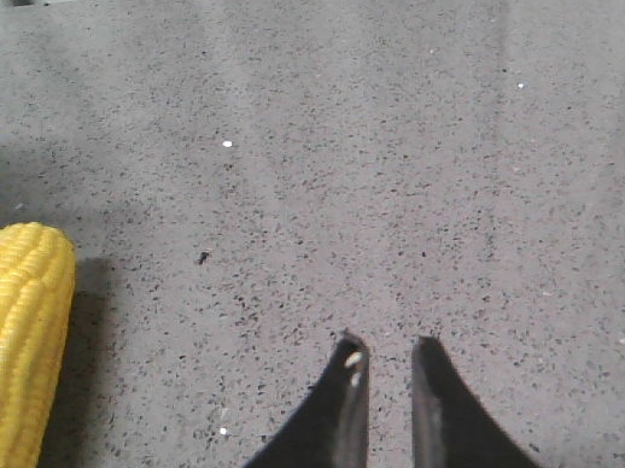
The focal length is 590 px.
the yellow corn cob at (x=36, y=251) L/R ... left
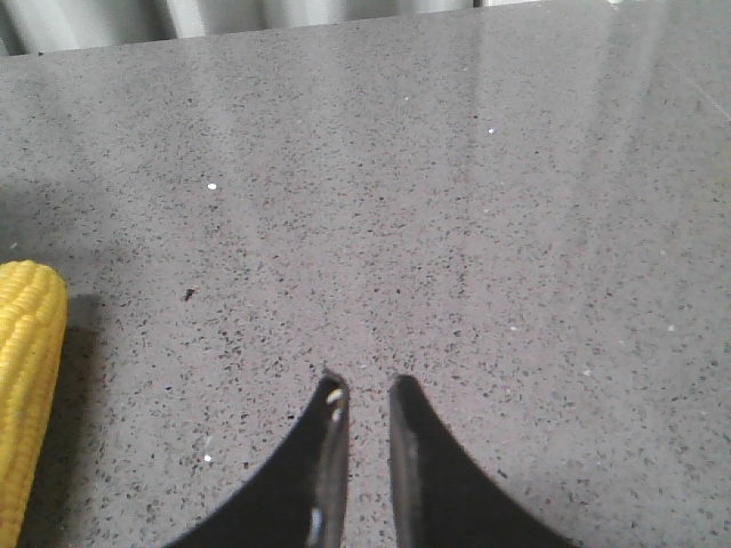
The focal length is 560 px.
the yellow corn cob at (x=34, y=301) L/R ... left
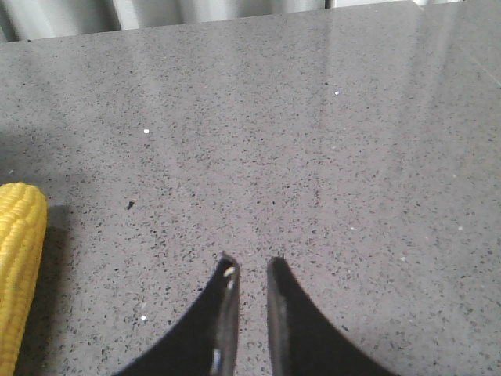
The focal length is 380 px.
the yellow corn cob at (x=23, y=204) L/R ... left
